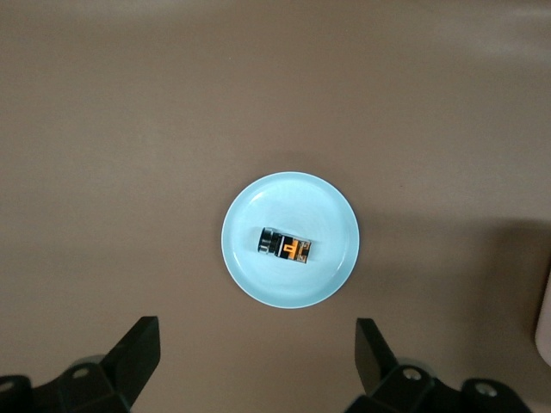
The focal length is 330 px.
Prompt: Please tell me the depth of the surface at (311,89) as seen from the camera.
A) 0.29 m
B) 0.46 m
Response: B

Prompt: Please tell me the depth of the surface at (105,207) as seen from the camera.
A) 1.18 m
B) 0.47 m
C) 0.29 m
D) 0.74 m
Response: B

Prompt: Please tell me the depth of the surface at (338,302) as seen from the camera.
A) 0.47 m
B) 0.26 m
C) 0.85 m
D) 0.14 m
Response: A

